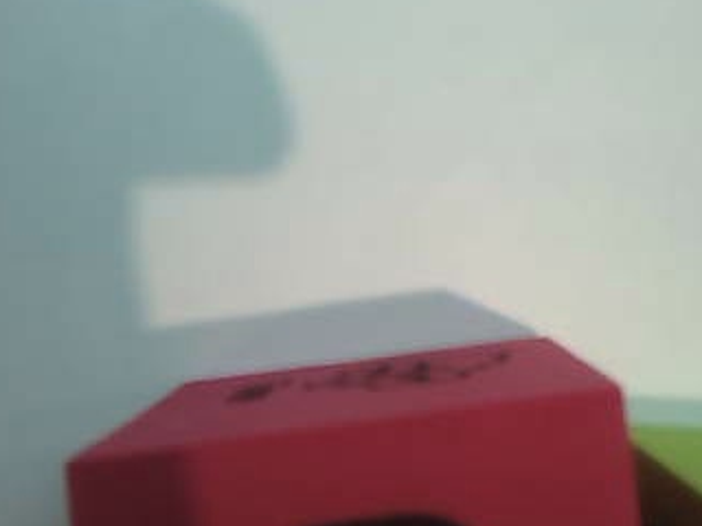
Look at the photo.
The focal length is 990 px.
How much distance separates the camera from the surface at x=639, y=424 (cm)?
14.3 centimetres
Estimate the camera's range to the surface at x=16, y=117. Give it in cm.
13.9 centimetres
Estimate how far from the lens the surface at x=29, y=450 is. Give it in cm.
14.0 centimetres
Quick one: the surface at x=183, y=229 or the surface at x=216, y=450, which is farther out from the camera?
The surface at x=183, y=229
depth from camera for the surface at x=652, y=268
Give it in cm.
14.2 centimetres
Depth estimate for the surface at x=119, y=23, please. Give it in cm.
13.9 centimetres
Checking: how far is the surface at x=16, y=117 from the surface at x=216, y=450 (cm)?
6.8 centimetres
